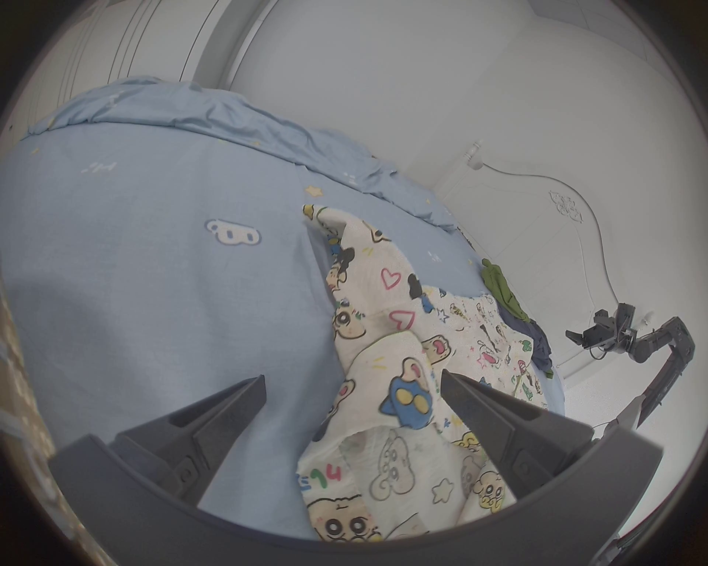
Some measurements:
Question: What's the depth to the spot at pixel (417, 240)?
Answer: 44.2 centimeters

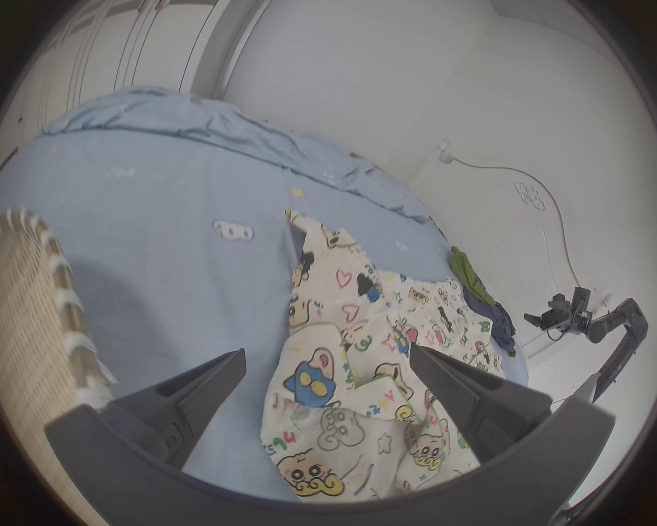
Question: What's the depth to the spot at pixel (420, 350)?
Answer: 8.2 centimeters

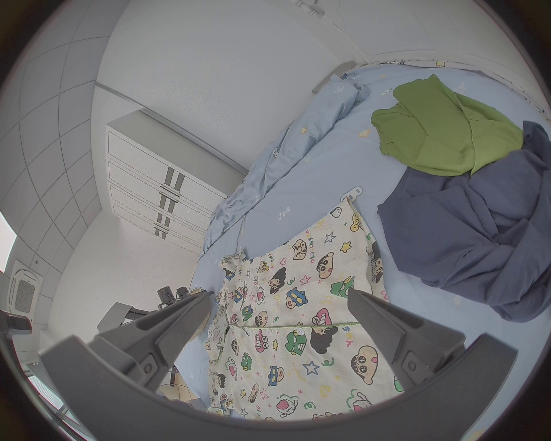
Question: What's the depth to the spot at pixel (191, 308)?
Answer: 6.7 centimeters

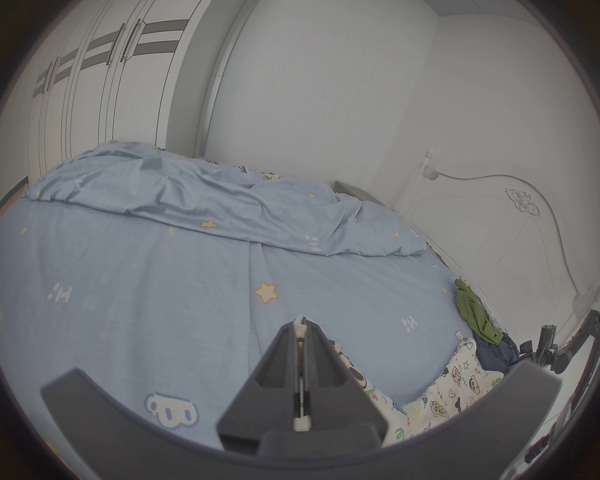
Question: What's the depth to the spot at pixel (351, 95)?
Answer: 100.6 centimeters

